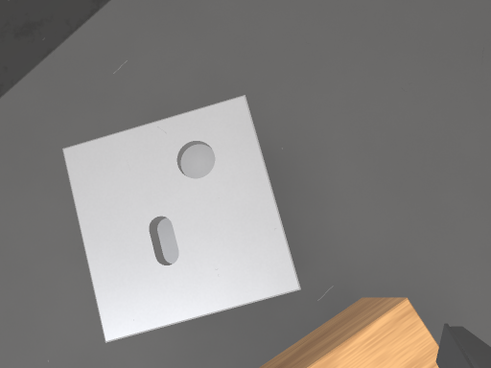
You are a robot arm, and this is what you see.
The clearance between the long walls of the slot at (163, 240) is 0.8 centimeters.
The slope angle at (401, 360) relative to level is 13°.
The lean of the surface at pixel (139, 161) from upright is 90°.
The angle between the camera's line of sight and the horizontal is 81°.
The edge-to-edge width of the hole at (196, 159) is 1.3 centimeters.
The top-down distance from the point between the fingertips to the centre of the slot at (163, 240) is 3.0 centimeters.
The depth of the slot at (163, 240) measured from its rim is 1.0 centimeters.
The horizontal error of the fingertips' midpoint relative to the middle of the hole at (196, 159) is 5.0 centimeters.
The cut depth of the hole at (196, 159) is 0.5 centimeters.
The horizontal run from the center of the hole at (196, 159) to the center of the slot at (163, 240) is 2.8 centimeters.
